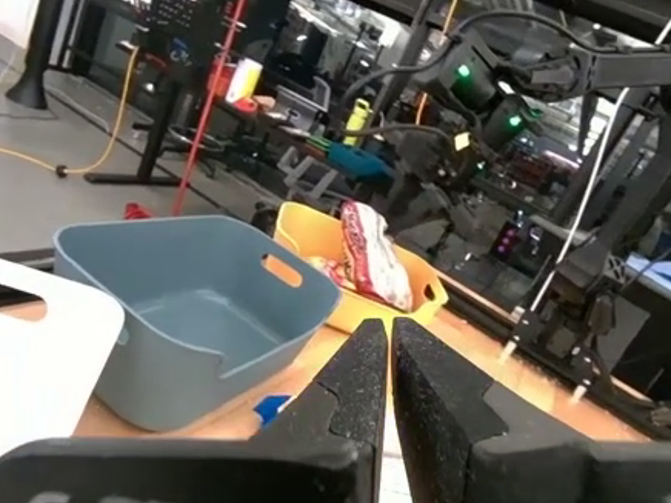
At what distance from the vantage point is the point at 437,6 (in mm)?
3284

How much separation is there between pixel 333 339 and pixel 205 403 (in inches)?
8.21

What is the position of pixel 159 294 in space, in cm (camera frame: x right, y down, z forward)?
(-15.7, 3.8, 44.3)

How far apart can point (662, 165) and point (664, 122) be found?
6.0cm

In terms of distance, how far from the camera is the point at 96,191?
2.529 m

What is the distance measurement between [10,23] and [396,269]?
4.328m

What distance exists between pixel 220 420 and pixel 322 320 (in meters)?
0.139

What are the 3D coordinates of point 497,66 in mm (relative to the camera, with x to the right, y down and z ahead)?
(174, -198, 531)

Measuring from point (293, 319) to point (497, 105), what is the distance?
12.66 inches

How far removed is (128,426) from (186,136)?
3287mm

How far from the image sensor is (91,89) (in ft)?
12.702

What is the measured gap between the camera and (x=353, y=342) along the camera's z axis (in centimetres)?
9.2

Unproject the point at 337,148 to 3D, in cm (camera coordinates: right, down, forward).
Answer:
(0.9, -43.5, 210.4)

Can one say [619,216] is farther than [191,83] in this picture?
No

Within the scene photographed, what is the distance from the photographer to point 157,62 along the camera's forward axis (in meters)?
2.288

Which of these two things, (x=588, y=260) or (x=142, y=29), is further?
(x=142, y=29)

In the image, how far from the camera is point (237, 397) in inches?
14.83

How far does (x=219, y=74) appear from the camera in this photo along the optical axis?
90.02 inches

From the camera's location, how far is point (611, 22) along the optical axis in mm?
2916

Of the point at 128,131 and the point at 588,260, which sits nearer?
the point at 588,260

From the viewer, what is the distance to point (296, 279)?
0.472 meters

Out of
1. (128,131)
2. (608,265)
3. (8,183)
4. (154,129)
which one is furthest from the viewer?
(128,131)

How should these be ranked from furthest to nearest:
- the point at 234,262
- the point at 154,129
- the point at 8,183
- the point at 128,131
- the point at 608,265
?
the point at 128,131
the point at 154,129
the point at 8,183
the point at 608,265
the point at 234,262
